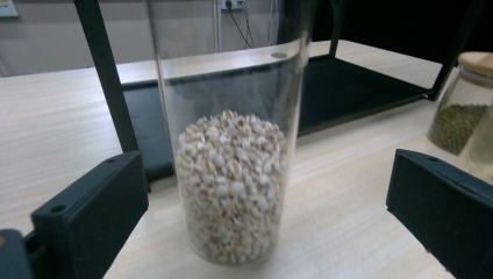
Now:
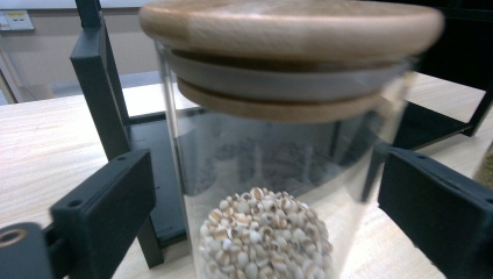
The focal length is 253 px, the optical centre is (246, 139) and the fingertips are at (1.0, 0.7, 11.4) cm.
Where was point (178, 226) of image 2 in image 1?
[164, 160]
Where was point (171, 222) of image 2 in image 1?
[158, 159]
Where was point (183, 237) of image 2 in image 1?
[169, 171]
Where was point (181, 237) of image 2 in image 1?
[168, 171]
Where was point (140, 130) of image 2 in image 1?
[130, 96]
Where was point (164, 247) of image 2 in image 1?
[152, 180]
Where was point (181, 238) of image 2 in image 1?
[168, 173]
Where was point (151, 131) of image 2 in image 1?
[141, 97]
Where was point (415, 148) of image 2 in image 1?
[382, 107]
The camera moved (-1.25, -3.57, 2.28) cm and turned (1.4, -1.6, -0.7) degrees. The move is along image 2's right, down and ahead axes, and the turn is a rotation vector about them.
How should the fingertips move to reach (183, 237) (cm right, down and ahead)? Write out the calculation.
Same point in image 1: (169, 171)
Lens distortion: small
Corrected for the turn = (169, 171) rotated by (-1.4, 1.6, 0.7) degrees = (176, 176)
Parallax in y = 176 - 237 = -61 px
Pixels from centre = 176 - 139 = 37 px
Depth = (focal length · move down - pixels from centre · move ahead) / parallax = (253 · (-3.57) - 37 · 2.28) / (-61) = (-903.21 - 84.36) / (-61) = -987.57 / (-61) = 16.2 cm
Right of the camera = (x - centre x) · depth / focal length = (183 - 246) · 16.2 / 253 = -4.0 cm
Down from the camera = (y - centre y) · depth / focal length = (237 - 139) · 16.2 / 253 = 6.3 cm
From the fingertips = (right, down, depth) - fingertips = (-4.0, 6.3, 16.2) - (1.0, 0.7, 11.4) = (-5.0, 5.6, 4.8) cm
Between the fingers? no
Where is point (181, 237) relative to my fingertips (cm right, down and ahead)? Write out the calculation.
Same point in image 1: (168, 171)
Lens distortion: small
Corrected for the turn = (168, 171) rotated by (-1.4, 1.6, 0.7) degrees = (175, 176)
Parallax in y = 176 - 237 = -61 px
Pixels from centre = 176 - 139 = 37 px
Depth = (focal length · move down - pixels from centre · move ahead) / parallax = (253 · (-3.57) - 37 · 2.28) / (-61) = (-903.21 - 84.36) / (-61) = -987.57 / (-61) = 16.2 cm
Right of the camera = (x - centre x) · depth / focal length = (181 - 246) · 16.2 / 253 = -4.2 cm
Down from the camera = (y - centre y) · depth / focal length = (237 - 139) · 16.2 / 253 = 6.3 cm
From the fingertips = (right, down, depth) - fingertips = (-4.2, 6.3, 16.2) - (1.0, 0.7, 11.4) = (-5.2, 5.6, 4.8) cm
Between the fingers? no
